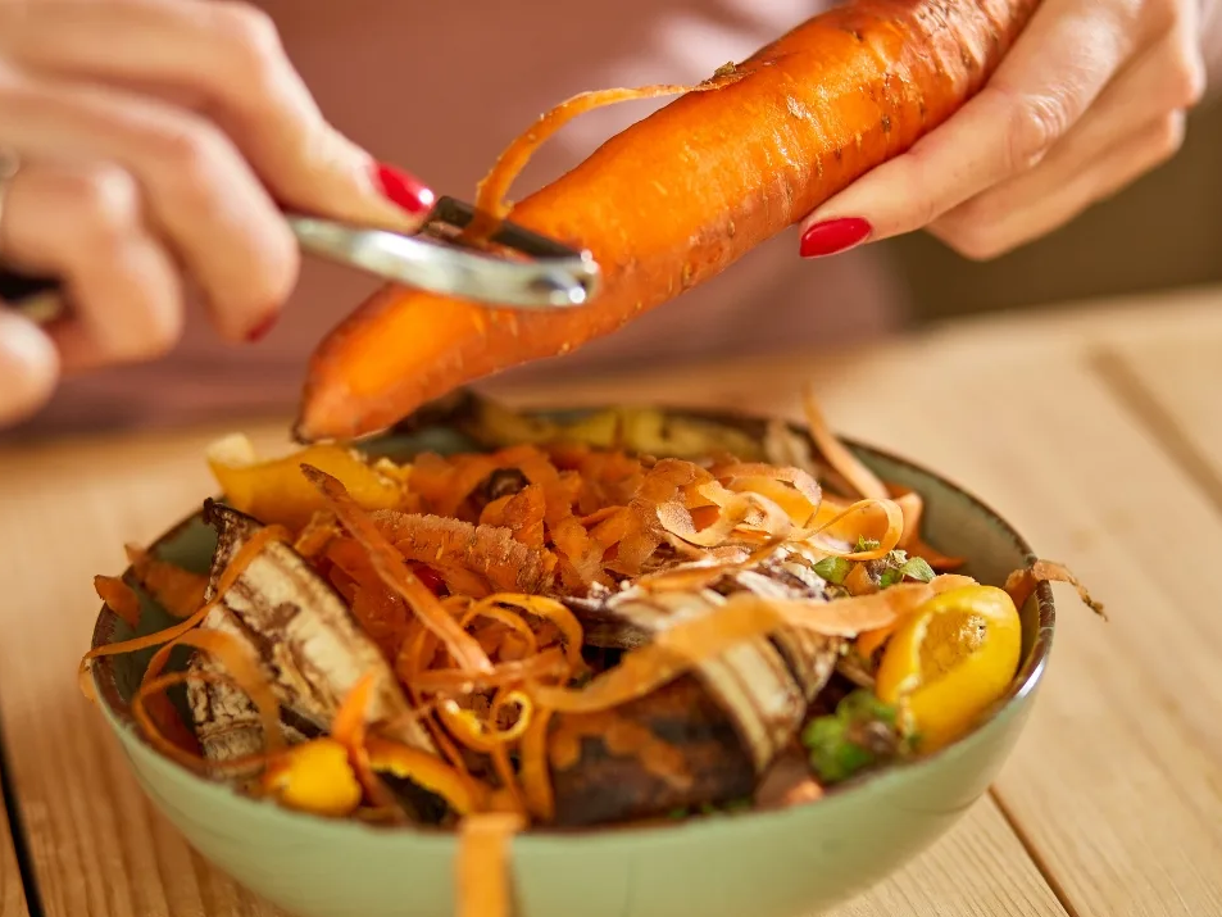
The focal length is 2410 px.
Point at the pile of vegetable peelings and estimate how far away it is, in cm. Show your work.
Location: (569, 627)
Endpoints: (92, 650), (1085, 597)
Apparent span = √((1085 - 92)² + (650 - 597)²) = 994 px
True span ≈ 17.0 cm
Distance = focal length · true span / apparent span = 2410 · 17.0 / 994 = 41.2 cm
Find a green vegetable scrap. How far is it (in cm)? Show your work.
Location: (853, 738)
Endpoints: (809, 757), (894, 717)
Apparent span = √((894 - 809)² + (757 - 717)²) = 94 px
True span ≈ 1.5 cm
Distance = focal length · true span / apparent span = 2410 · 1.5 / 94 = 38.5 cm
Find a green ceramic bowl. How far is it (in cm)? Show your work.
Location: (602, 872)
Endpoints: (201, 849), (1009, 749)
Apparent span = √((1009 - 201)² + (849 - 749)²) = 814 px
True span ≈ 12.9 cm
Distance = focal length · true span / apparent span = 2410 · 12.9 / 814 = 38.2 cm
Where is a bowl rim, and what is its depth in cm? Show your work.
Location: (641, 826)
Endpoints: (110, 726), (1049, 634)
Apparent span = √((1049 - 110)² + (726 - 634)²) = 943 px
True span ≈ 15.6 cm
Distance = focal length · true span / apparent span = 2410 · 15.6 / 943 = 39.9 cm
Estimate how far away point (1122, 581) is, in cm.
54.9
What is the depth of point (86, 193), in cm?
36.8
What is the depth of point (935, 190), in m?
0.476
